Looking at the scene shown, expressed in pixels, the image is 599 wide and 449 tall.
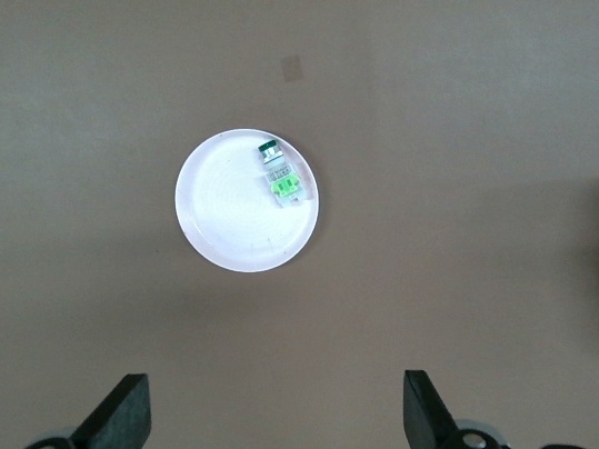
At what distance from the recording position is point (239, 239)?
575mm

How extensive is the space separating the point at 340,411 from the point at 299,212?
293 millimetres

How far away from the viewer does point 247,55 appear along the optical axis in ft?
1.76

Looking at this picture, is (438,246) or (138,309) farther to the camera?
(138,309)

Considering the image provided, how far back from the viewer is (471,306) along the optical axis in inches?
22.66

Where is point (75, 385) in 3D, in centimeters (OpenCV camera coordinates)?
(-32.8, 23.4, 63.3)

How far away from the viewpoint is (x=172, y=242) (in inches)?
23.01

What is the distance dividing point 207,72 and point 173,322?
34.0 centimetres

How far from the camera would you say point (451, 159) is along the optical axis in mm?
543

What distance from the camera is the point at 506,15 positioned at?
509 millimetres

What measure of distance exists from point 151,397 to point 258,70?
1.579 ft

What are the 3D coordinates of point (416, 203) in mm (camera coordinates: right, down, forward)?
(151, -27, 556)

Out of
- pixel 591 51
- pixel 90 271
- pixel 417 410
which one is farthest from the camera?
pixel 90 271

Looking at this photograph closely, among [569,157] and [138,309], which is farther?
[138,309]

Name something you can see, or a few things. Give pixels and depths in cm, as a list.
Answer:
- component [280, 178]: 53.2 cm

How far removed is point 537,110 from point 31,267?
2.309 ft

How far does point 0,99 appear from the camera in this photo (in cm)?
56.5

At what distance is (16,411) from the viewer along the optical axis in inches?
25.43
